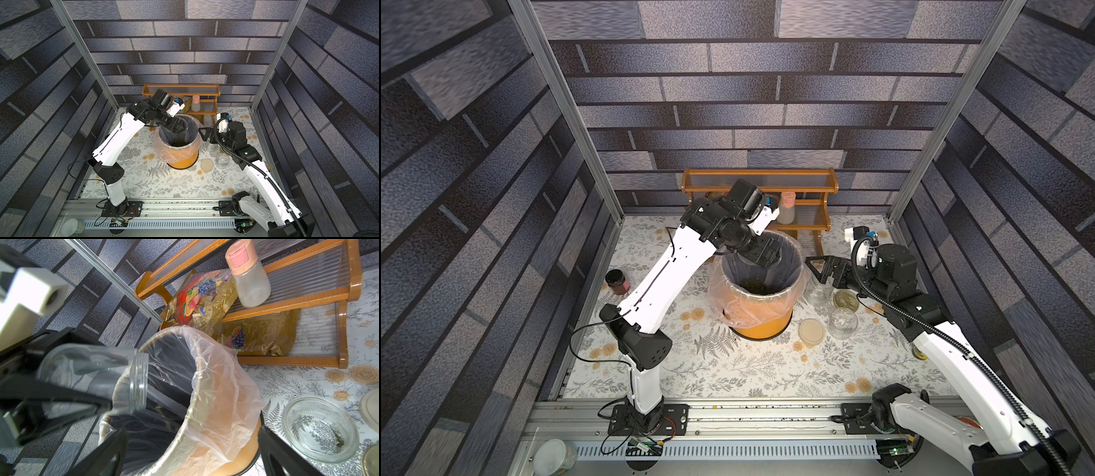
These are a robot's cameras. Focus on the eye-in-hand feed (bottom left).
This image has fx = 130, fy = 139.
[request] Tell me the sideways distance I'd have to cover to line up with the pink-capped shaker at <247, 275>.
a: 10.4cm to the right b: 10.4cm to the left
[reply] a
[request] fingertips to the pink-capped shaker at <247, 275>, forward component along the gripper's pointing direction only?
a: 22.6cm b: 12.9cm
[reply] a
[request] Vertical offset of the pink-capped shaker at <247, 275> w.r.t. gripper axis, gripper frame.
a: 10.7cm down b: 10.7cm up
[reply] b
